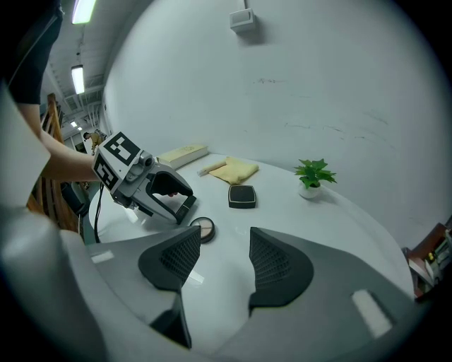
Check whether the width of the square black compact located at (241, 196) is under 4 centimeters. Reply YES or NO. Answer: NO
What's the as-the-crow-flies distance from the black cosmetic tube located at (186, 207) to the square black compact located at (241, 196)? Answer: The distance is about 13.1 centimeters.
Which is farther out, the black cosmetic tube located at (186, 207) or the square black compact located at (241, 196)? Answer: That would be the square black compact.
